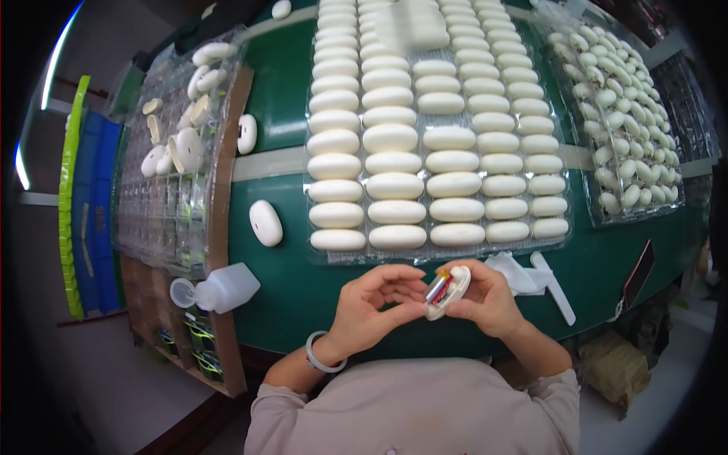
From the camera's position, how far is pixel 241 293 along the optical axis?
291 millimetres

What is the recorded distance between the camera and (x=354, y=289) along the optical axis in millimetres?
225

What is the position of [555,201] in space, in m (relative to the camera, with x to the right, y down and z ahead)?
(0.265, -0.024, 0.260)

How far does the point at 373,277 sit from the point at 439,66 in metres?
0.31

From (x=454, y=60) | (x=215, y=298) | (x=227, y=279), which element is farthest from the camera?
(x=454, y=60)

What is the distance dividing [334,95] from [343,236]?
0.636 feet

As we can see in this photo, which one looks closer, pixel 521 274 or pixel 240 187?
pixel 521 274

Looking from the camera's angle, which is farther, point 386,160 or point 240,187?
point 240,187

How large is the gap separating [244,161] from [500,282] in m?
0.41

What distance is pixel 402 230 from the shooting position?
0.910 ft

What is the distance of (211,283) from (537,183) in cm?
46.5

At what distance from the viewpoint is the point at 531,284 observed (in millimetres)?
277

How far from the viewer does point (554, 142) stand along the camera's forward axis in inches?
10.28

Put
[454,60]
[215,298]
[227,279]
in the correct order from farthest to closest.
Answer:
[454,60] → [227,279] → [215,298]

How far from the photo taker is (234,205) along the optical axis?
34.6 centimetres

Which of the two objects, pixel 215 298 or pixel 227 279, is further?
pixel 227 279

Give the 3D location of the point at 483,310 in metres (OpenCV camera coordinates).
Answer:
(0.117, 0.096, 0.211)

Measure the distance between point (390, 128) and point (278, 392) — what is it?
400mm

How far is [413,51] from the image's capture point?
296 millimetres

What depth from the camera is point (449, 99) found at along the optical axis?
0.29m

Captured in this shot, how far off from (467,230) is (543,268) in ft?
0.50

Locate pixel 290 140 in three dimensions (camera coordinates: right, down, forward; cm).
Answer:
(-12.9, -12.3, 34.3)

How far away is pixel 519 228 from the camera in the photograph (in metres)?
0.27
